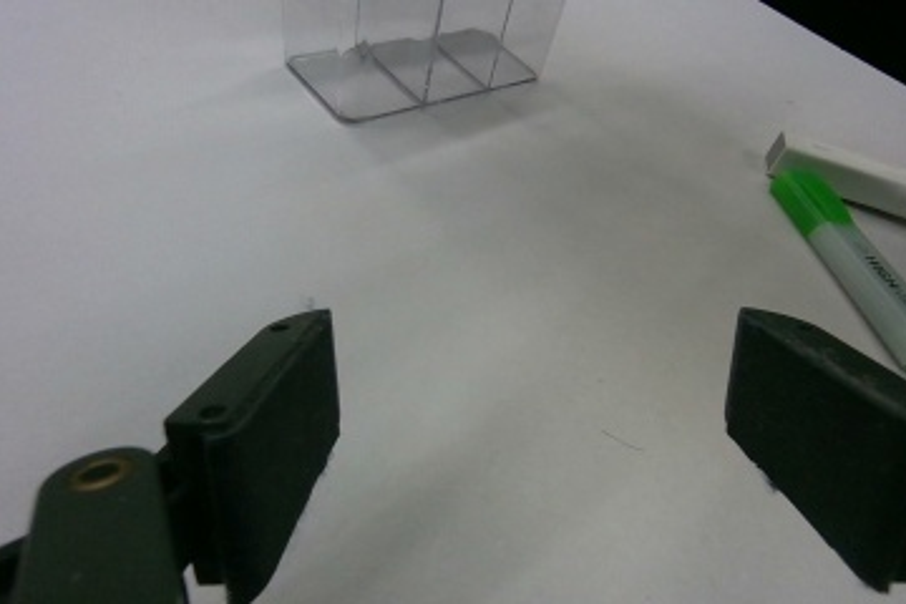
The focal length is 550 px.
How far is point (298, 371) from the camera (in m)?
0.080
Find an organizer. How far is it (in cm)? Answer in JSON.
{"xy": [416, 59], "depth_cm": 23.8}
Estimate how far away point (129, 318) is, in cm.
15.9
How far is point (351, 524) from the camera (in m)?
0.137
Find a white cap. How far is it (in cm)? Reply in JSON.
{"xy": [859, 177], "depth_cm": 28.8}
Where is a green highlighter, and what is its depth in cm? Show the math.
Location: (864, 270)
Edge pixels: (842, 289), (881, 257)
Size in pixels = √((881 − 842)² + (289 − 257)²) = 50 px
Actual size ≈ 2.3 cm
Depth = focal length × actual size ÷ size in pixels = 550 × 2.3 ÷ 50 = 25.3 cm
